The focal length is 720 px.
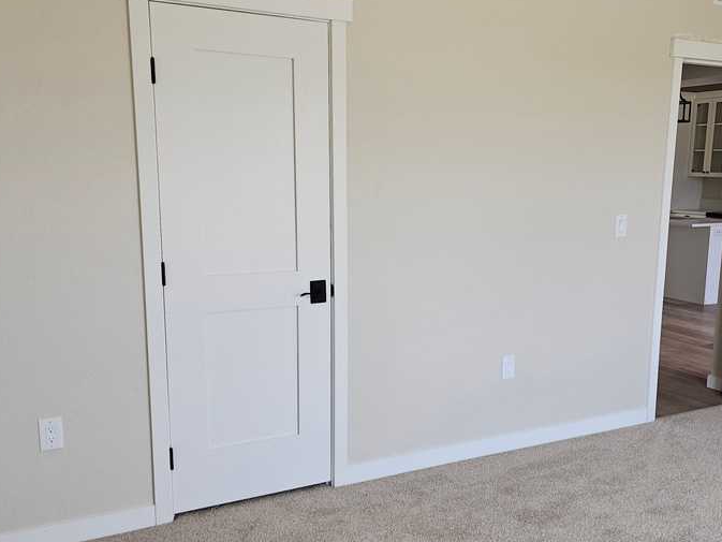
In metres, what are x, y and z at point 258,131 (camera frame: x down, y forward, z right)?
(-0.56, 2.96, -0.41)

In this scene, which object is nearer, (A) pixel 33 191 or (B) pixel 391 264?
(A) pixel 33 191

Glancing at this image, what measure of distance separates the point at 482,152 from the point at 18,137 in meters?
1.94

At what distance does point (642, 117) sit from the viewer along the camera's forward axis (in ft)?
12.3

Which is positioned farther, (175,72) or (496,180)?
(496,180)

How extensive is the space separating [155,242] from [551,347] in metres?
2.09

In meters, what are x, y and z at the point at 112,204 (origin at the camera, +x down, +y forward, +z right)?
(-0.24, 2.75, -0.92)

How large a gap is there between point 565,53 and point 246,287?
1.94 m

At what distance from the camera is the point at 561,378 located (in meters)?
3.80

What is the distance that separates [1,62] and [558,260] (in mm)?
2594

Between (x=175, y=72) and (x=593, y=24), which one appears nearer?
(x=175, y=72)

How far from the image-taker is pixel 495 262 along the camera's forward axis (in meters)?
3.52

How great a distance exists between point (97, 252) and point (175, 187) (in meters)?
0.38

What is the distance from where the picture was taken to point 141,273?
2834mm

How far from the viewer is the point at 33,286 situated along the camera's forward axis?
2670 mm

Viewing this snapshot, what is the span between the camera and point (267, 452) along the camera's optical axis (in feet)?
10.4

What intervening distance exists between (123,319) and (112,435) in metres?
0.47

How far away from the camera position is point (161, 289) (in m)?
2.88

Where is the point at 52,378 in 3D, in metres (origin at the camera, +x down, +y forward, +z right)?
(0.40, 2.74, -1.14)

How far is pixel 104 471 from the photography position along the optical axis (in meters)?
2.87

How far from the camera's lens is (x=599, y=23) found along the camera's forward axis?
357 centimetres
